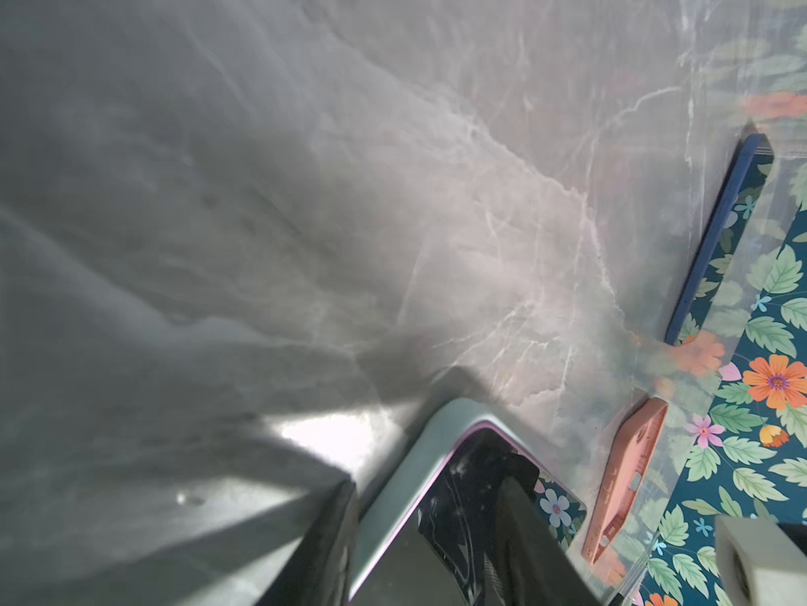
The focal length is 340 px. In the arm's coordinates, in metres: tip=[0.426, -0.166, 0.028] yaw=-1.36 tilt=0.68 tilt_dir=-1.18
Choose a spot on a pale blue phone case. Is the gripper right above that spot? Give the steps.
Pale blue phone case: at (419, 455)
Where the gripper would land: (418, 491)
Offset right in the image ≈ 0.004 m
Offset up in the image ≈ 0.006 m
Image right, in the arm's axes = (cos(yaw), sin(yaw)) = (cos(-1.36), sin(-1.36)) = (0.209, -0.978)
Image up, in the arm's axes = (-sin(yaw), cos(yaw)) = (0.978, 0.209)
Move = offset right · image right + offset up · image up = 0.004 · (0.209, -0.978) + 0.006 · (0.978, 0.209) = (0.007, -0.003) m
Target = tip + move = (0.426, -0.166) + (0.007, -0.003) = (0.433, -0.169) m
Length of the move = √(0.007² + (-0.003)²) = 0.008 m
Lined up (within 0.02 m)? 0.008 < 0.02, so yes
